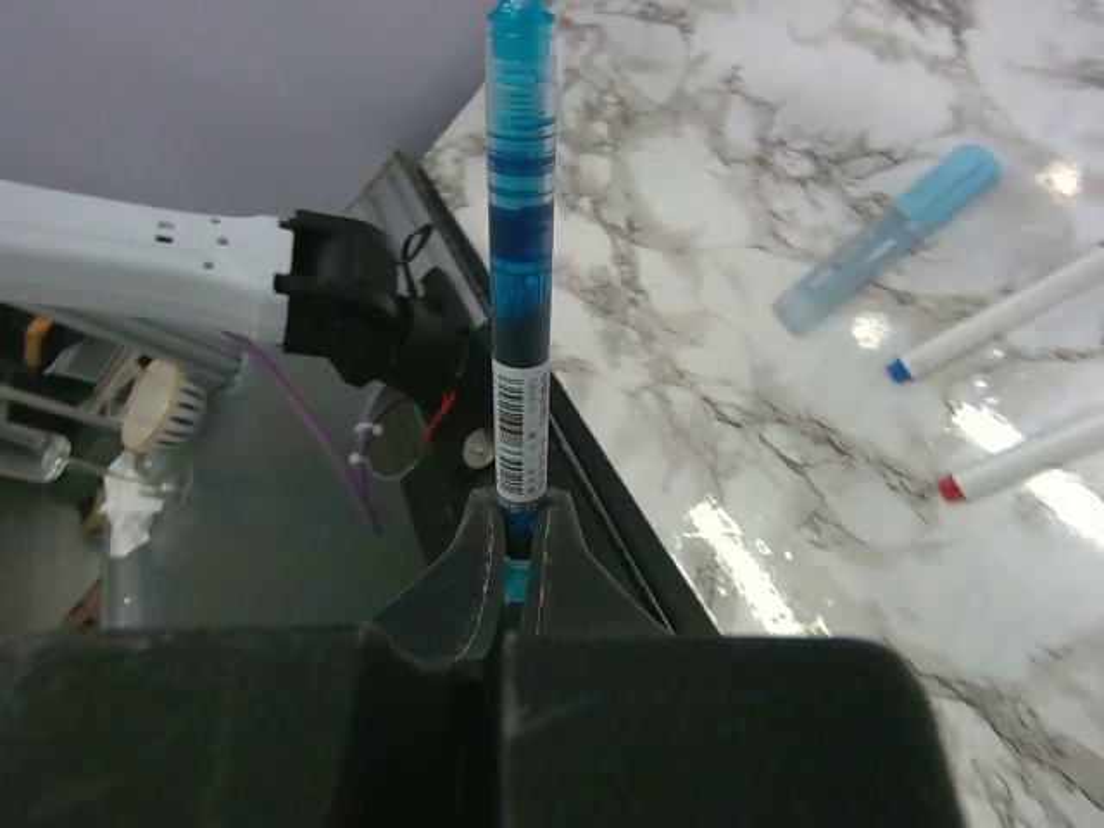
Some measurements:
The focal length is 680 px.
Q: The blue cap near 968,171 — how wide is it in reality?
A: 2.2 cm
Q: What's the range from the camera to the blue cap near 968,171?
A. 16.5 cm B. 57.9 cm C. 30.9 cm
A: C
